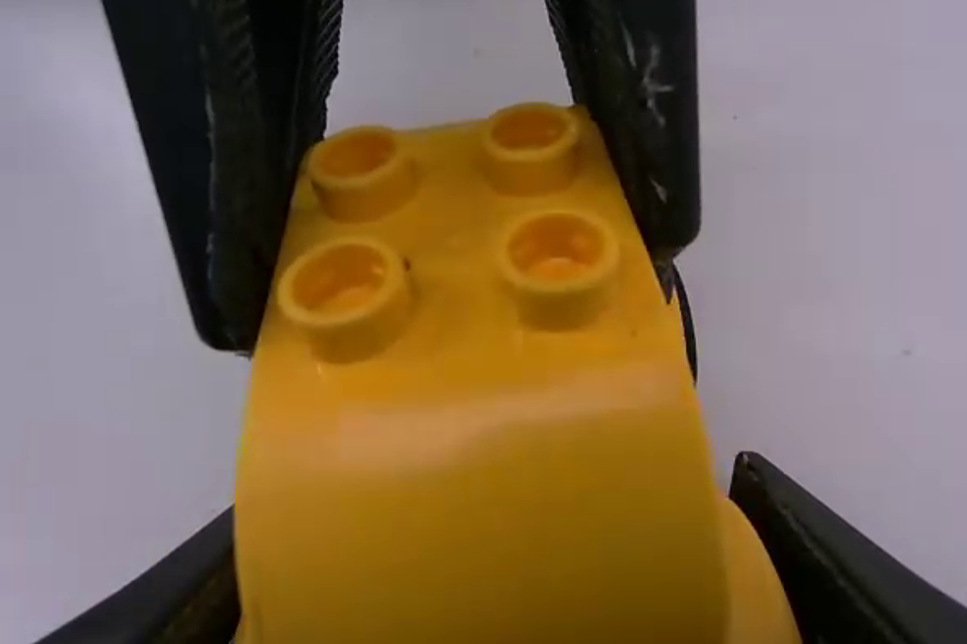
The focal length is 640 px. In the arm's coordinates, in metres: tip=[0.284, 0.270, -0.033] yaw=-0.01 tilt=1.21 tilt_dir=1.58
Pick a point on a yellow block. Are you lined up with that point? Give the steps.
Yellow block: at (472, 483)
Going straight down, the gripper lands at: (529, 494)
Error right in the image ≈ -0.003 m
Error up in the image ≈ -0.020 m
Image right, in the arm's axes = (cos(yaw), sin(yaw)) = (cos(-0.01), sin(-0.01)) = (1.000, -0.010)
Image up, in the arm's axes = (-sin(yaw), cos(yaw)) = (0.010, 1.000)
Move = error right · image right + error up · image up = -0.003 · (1.000, -0.010) + (-0.020) · (0.010, 1.000) = (-0.003, -0.020) m
Goal = tip + move = (0.284, 0.270) + (-0.003, -0.020) = (0.281, 0.250) m
Length of the move = √((-0.003)² + (-0.020)²) = 0.02022 m
Lined up (within 0.02 m)? 0.02022 ≥ 0.02, so no
